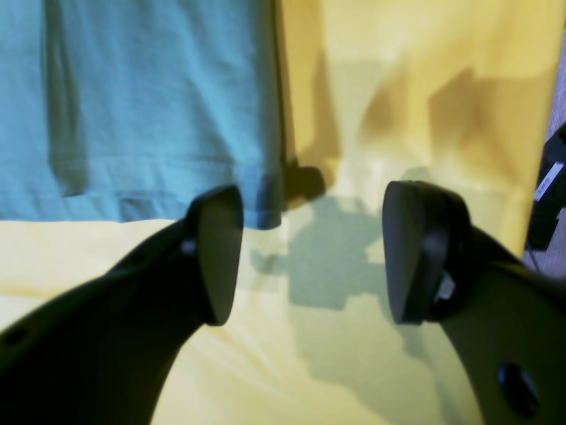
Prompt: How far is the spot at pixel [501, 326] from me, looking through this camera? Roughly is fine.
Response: 6cm.

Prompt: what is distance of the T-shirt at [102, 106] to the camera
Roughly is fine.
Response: 17cm.

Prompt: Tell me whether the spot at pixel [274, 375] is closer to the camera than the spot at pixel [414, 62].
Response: No.

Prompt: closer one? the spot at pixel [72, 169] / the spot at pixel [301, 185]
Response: The spot at pixel [301, 185].

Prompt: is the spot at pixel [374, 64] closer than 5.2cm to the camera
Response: No.

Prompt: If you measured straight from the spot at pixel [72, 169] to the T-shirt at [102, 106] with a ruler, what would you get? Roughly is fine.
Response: 4cm.

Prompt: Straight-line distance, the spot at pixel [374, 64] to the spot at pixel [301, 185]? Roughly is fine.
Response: 6cm.

